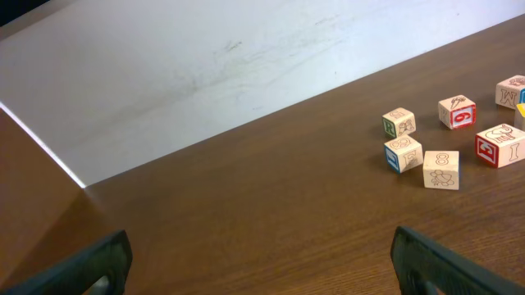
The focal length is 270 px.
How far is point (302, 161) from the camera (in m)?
0.424
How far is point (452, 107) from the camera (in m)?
0.338
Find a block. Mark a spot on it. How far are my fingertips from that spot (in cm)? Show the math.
Where the fingertips would meet: pixel (260, 242), depth ≈ 9.5 cm
Block: pixel (500, 142), depth ≈ 26.5 cm
Forward = object depth - fingertip depth = 26.5 - 9.5 = 17.0 cm
Right of the fingertips ≈ 24.0 cm
Down from the fingertips ≈ -4.0 cm
Straight-line distance = √(forward² + right² + down²) = √(17.0² + 24.0² + (-4.0)²) = 29.7 cm
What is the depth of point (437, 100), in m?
0.415
